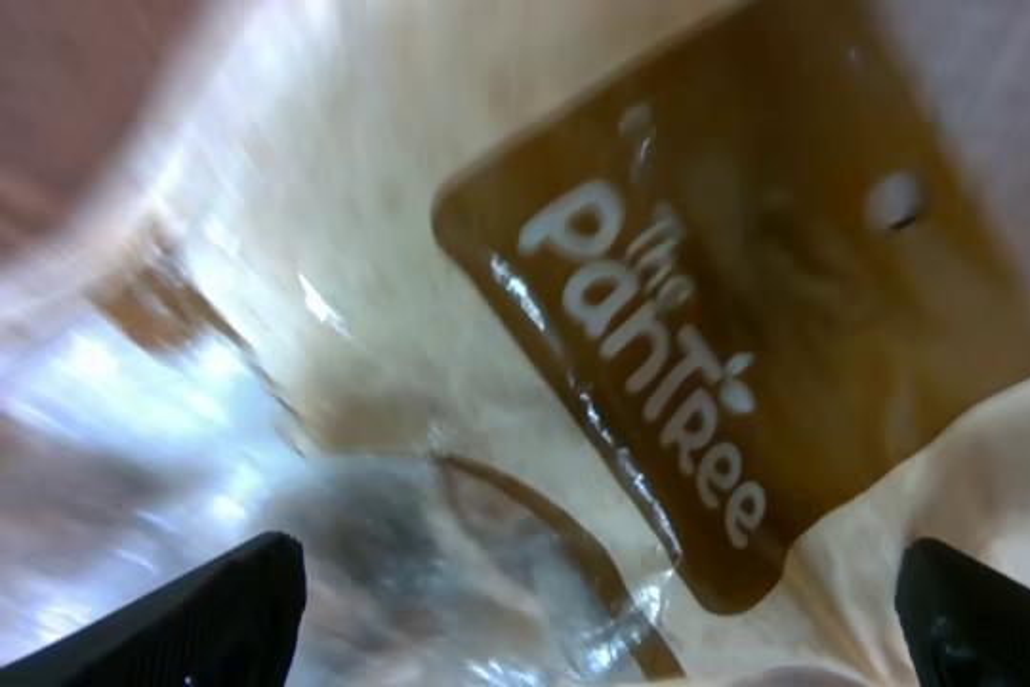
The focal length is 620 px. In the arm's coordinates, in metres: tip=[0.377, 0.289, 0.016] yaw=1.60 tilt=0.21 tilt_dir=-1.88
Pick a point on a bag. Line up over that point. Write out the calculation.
Bag: pixel (571, 382)
Spot straight below the gripper: (621, 509)
Offset right in the picture ≈ -0.009 m
Offset up in the picture ≈ 0.023 m
Picture right, in the arm's axes = (cos(yaw), sin(yaw)) = (cos(1.60), sin(1.60)) = (-0.029, 1.000)
Picture up, in the arm's axes = (-sin(yaw), cos(yaw)) = (-1.000, -0.029)
Move = offset right * picture right + offset up * picture up = -0.009 * (-0.029, 1.000) + 0.023 * (-1.000, -0.029) = (-0.023, -0.010) m
Goal = tip + move = (0.377, 0.289) + (-0.023, -0.010) = (0.354, 0.279) m
Distance to move = sqrt((-0.023)^2 + (-0.010)^2) = 0.025 m
Lined up before moving (within 0.02 m)? 0.025 >= 0.02, so no
